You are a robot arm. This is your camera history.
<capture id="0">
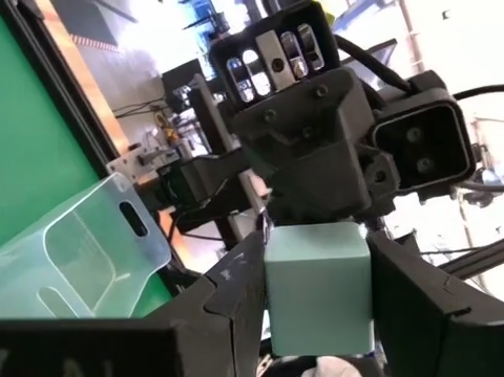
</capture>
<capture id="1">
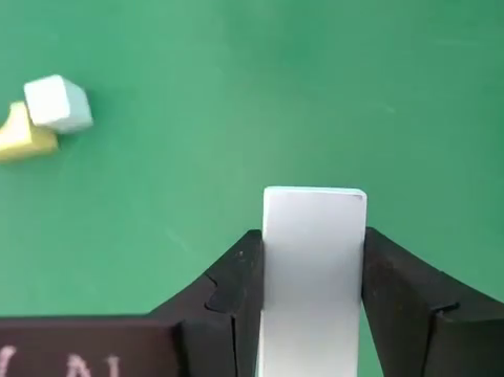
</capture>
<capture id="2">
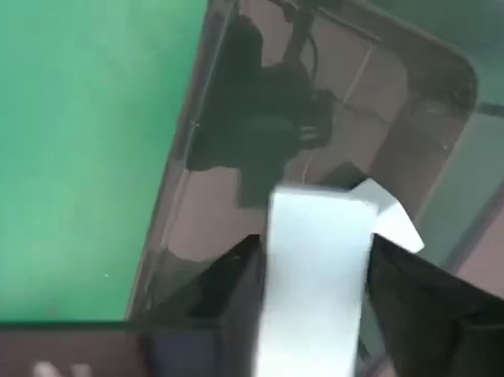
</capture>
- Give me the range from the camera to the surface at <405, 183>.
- Its depth is about 169 mm.
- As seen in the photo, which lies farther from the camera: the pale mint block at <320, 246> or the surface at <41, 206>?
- My answer is the surface at <41, 206>.
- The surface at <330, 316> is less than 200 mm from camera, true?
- yes
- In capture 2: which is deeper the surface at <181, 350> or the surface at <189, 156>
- I think the surface at <189, 156>.
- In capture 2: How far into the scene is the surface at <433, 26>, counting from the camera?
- The depth is 139 mm.
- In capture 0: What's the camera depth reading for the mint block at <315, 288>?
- 89 mm.
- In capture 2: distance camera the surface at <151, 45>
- Close to 130 mm.
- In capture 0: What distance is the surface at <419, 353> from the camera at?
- Estimated at 64 mm.
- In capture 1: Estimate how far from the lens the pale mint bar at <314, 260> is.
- Depth: 92 mm.
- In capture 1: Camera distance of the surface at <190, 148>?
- The camera is 270 mm from the surface at <190, 148>.
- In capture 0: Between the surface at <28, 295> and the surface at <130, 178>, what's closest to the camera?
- The surface at <28, 295> is closer.
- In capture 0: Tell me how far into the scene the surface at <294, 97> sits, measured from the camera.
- The depth is 149 mm.
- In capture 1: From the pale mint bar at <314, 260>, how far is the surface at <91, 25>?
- Somewhere around 288 mm.
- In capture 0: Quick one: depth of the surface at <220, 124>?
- About 977 mm.
